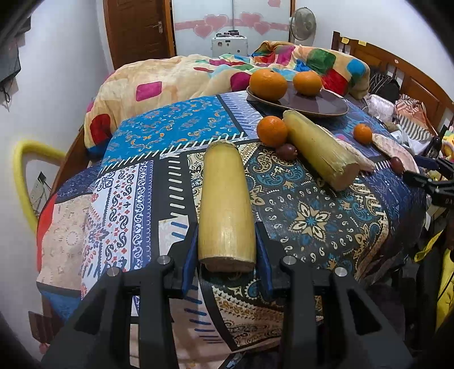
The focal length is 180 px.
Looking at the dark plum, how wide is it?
2.1 centimeters

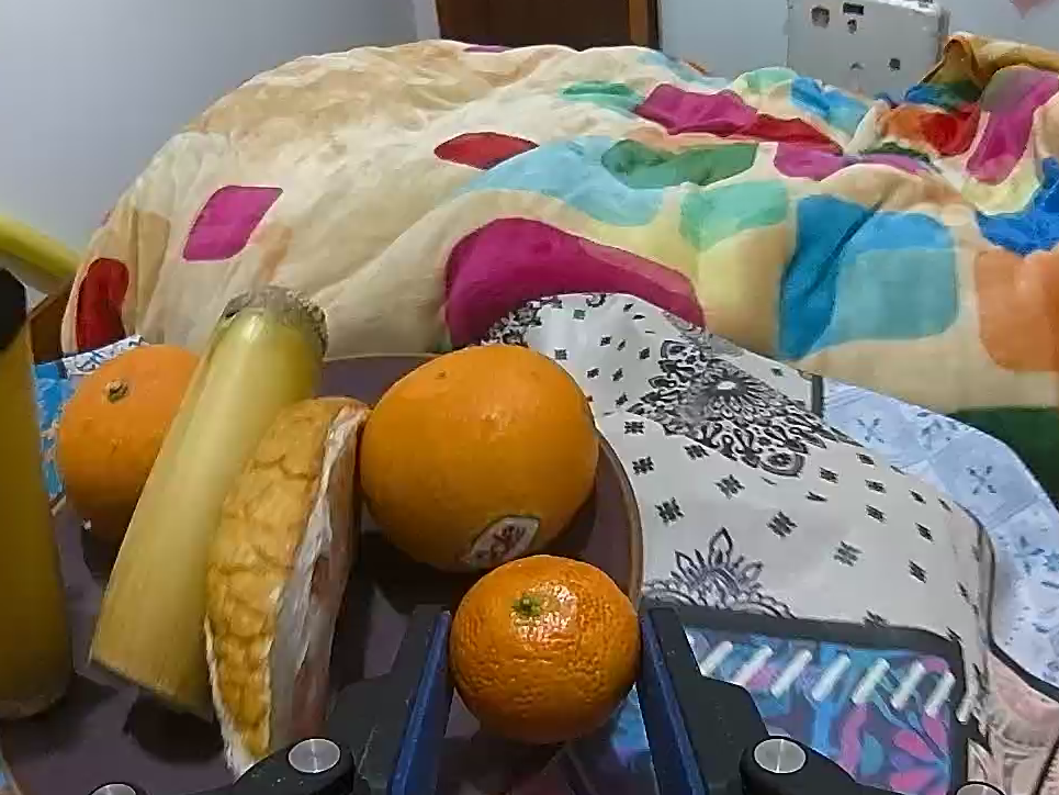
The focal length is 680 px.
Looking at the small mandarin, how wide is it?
3.2 centimeters

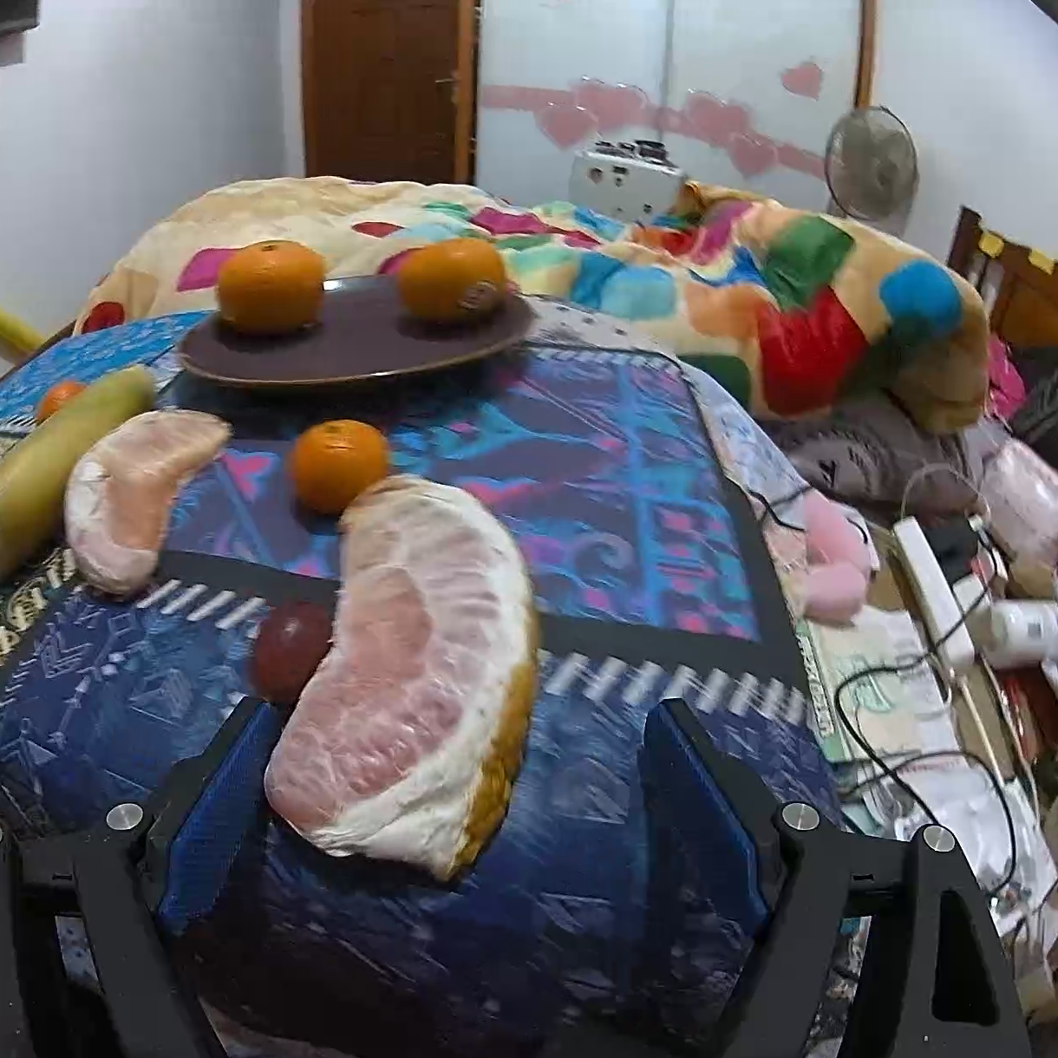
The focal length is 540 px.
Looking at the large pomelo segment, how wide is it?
4.5 centimeters

